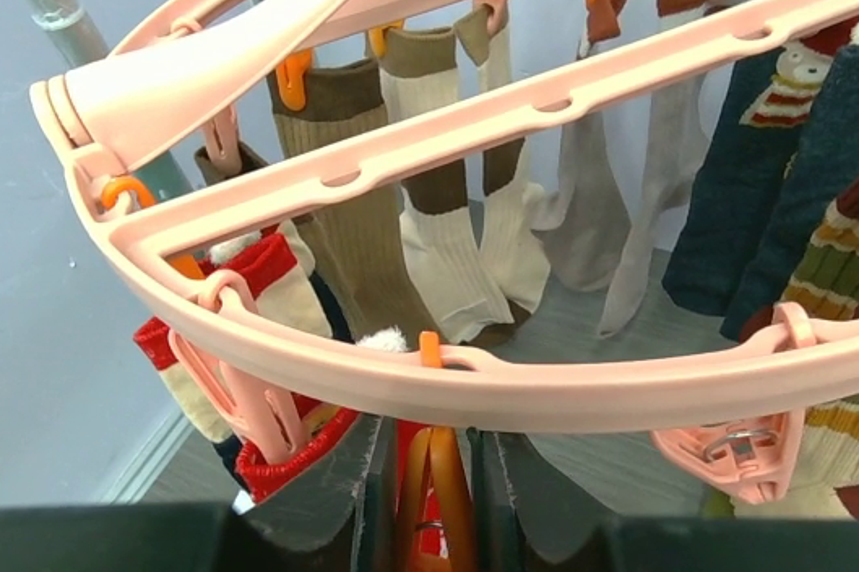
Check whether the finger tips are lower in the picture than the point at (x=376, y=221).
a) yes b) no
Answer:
a
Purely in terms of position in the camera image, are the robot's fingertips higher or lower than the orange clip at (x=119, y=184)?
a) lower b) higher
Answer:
a
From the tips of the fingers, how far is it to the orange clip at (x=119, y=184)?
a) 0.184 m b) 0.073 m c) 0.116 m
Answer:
c
